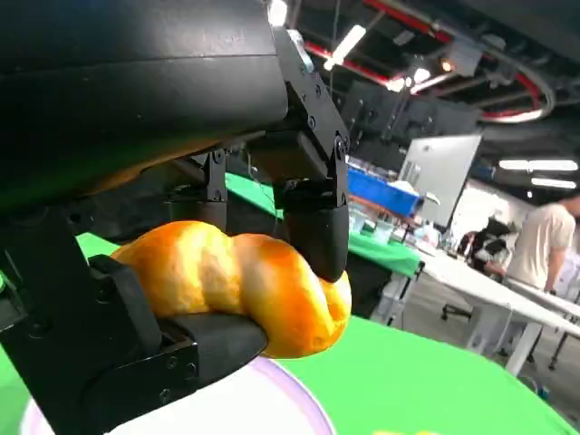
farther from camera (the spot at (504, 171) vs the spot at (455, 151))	spot at (504, 171)
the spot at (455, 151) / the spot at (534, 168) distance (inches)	156.0
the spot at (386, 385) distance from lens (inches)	15.9
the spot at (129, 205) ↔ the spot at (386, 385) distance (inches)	30.1
